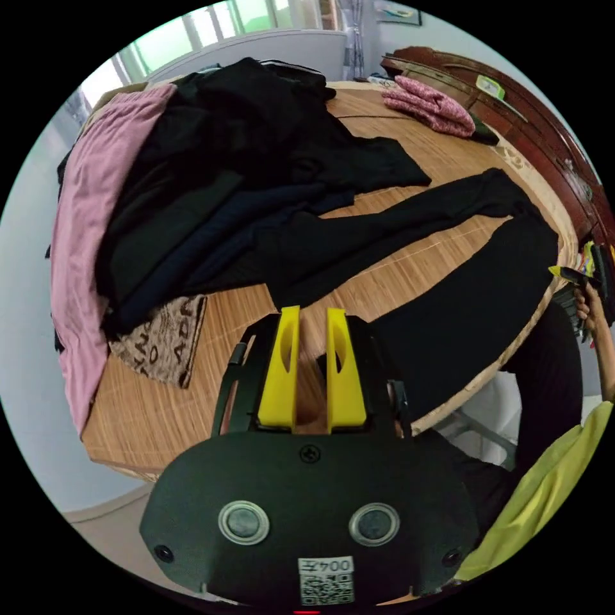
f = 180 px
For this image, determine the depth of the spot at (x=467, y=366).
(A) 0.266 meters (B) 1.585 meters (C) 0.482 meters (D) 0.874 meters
(A)
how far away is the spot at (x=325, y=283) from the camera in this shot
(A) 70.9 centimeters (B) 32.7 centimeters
(B)
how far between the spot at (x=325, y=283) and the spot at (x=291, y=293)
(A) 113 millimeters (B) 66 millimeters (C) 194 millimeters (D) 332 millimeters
(B)
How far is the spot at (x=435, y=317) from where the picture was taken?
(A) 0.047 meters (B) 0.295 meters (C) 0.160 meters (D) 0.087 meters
(B)
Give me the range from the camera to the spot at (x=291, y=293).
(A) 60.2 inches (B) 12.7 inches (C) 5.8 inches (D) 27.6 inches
(B)
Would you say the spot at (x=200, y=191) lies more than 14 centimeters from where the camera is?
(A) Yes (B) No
(A)
